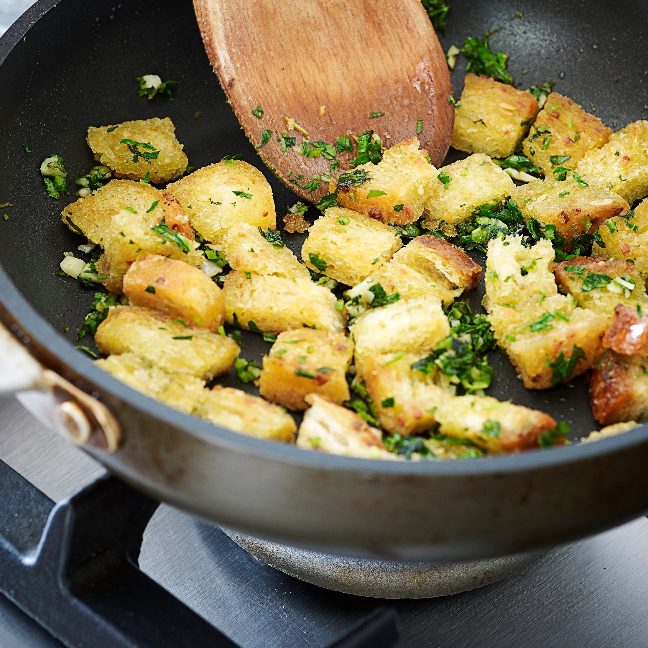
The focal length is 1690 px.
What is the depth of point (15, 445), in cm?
38.8
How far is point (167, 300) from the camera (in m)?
0.374
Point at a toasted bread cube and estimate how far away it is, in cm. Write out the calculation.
Position in the image: (165, 343)
Opposite edges: (98, 326), (233, 360)
Size in the image = √((233 - 98)² + (360 - 326)²) = 139 px
True size ≈ 3.0 cm
Distance = focal length · true size / size in the image = 1690 · 3.0 / 139 = 36.5 cm
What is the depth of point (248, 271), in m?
0.389
